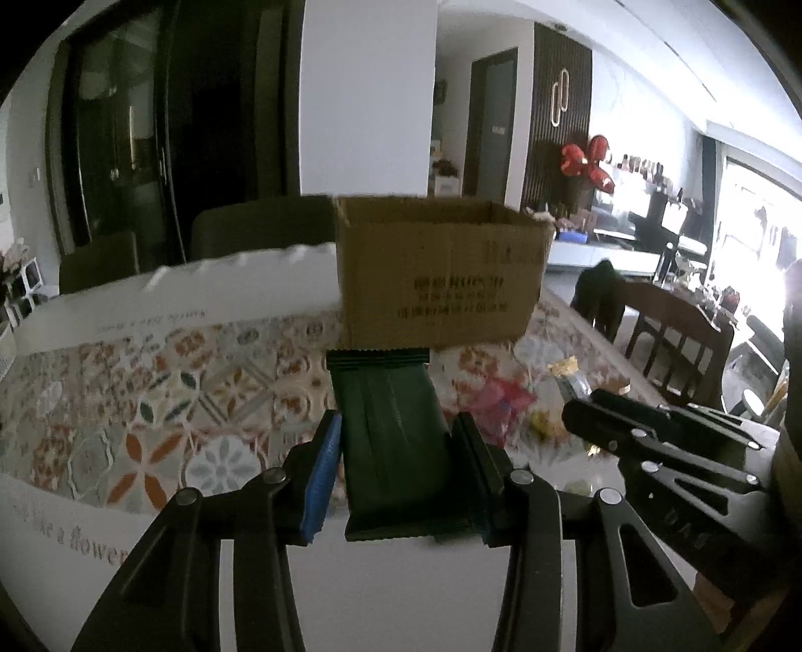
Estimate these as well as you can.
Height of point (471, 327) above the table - 2.7 cm
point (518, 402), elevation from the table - 2.2 cm
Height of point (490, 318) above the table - 3.9 cm
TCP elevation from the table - 11.8 cm
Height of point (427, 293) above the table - 7.8 cm
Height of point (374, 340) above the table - 2.3 cm
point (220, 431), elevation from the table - 0.0 cm
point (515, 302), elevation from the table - 5.9 cm
